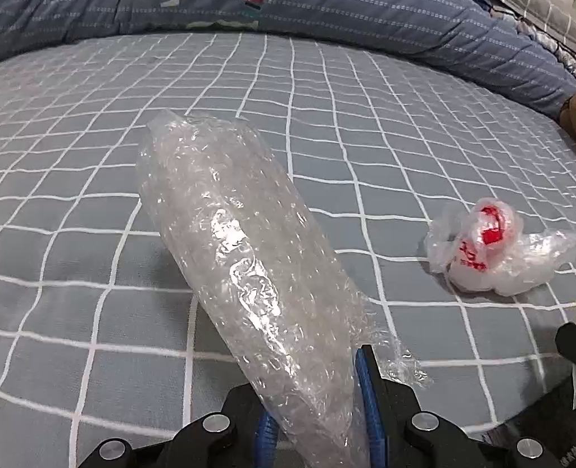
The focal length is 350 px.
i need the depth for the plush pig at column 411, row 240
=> Plush pig not visible
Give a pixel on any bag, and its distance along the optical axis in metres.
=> column 490, row 250, 0.166 meters
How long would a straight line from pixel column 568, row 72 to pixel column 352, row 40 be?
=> 0.596 meters
